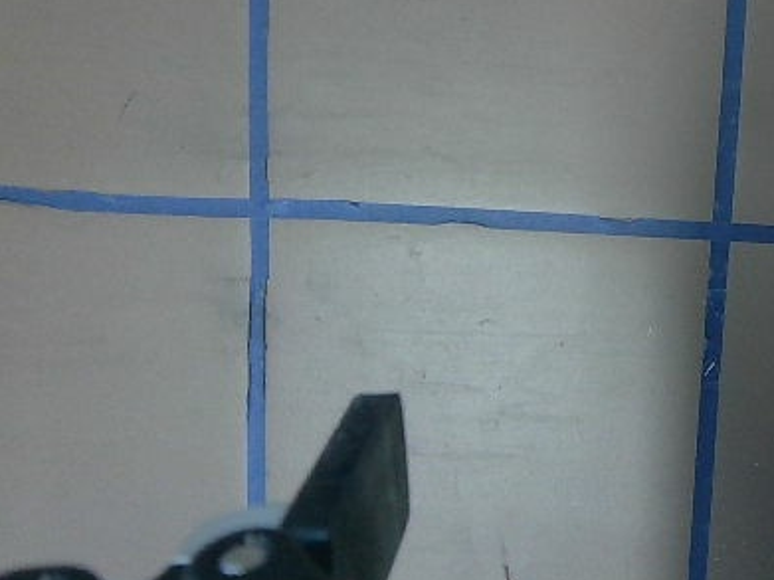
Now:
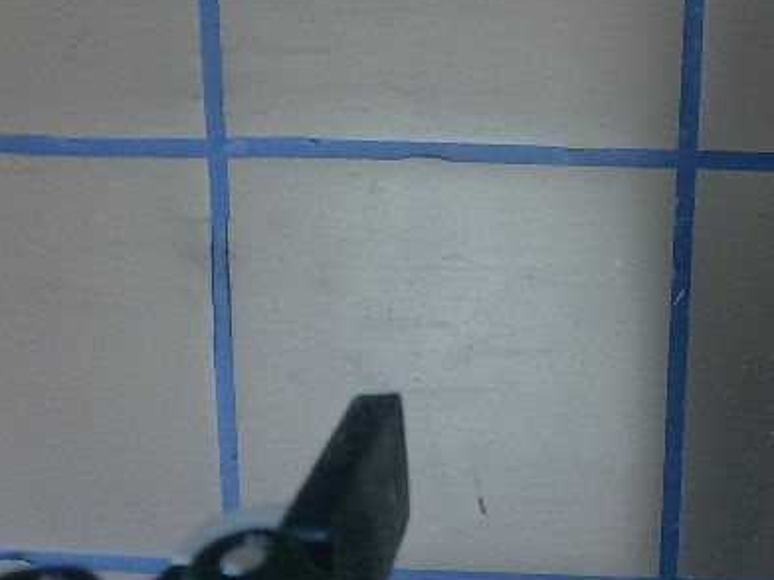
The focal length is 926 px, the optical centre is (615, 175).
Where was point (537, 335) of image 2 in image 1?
[567, 402]
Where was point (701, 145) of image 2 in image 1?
[735, 218]
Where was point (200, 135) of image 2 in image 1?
[244, 195]
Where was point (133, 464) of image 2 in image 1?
[160, 520]
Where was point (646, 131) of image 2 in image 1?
[681, 203]
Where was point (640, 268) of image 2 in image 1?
[672, 338]
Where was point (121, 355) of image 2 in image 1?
[155, 410]
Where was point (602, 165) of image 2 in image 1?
[637, 235]
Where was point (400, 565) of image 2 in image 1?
out of view
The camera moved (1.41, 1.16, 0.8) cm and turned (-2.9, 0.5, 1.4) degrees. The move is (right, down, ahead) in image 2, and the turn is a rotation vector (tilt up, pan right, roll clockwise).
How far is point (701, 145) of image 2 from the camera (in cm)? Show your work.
In image 1: (735, 218)
Lens distortion: small
With the camera's turn undone = (735, 218) rotated by (2.9, -0.5, -1.4) degrees = (727, 168)
Disparity in x = 727 − 701 = 26 px
Pixels from centre = 727 − 615 = 112 px
Depth = (focal length × move right − pixels from centre × move ahead) / disparity = (926 × 1.41 − 112 × 0.8) / 26 = (1305.66 − 89.6) / 26 = 1216.06 / 26 = 46.8 cm
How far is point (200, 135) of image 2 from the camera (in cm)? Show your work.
In image 1: (244, 195)
Lens distortion: small
With the camera's turn undone = (244, 195) rotated by (2.9, -0.5, -1.4) degrees = (235, 157)
Disparity in x = 235 − 200 = 35 px
Pixels from centre = 235 − 615 = -380 px
Depth = (focal length × move right − pixels from centre × move ahead) / disparity = (926 × 1.41 − (-380) × 0.8) / 35 = (1305.66 − (-304)) / 35 = 1609.66 / 35 = 46.0 cm
